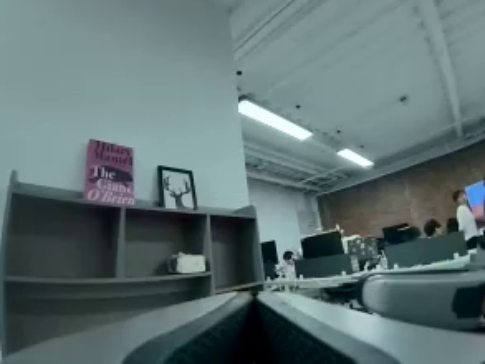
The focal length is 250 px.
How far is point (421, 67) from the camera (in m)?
2.425
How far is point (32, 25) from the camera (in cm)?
73.5
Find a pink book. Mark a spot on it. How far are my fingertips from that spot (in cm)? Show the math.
Where the fingertips would meet: at (263, 279), depth ≈ 11.0 cm
Pink book: at (108, 171), depth ≈ 75.4 cm
Forward = object depth - fingertip depth = 75.4 - 11.0 = 64.4 cm
Right of the fingertips ≈ -46.1 cm
Down from the fingertips ≈ -3.4 cm
Total distance = √(forward² + right² + down²) = √(64.4² + (-46.1)² + (-3.4)²) = 79.3 cm
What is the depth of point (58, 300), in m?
0.558
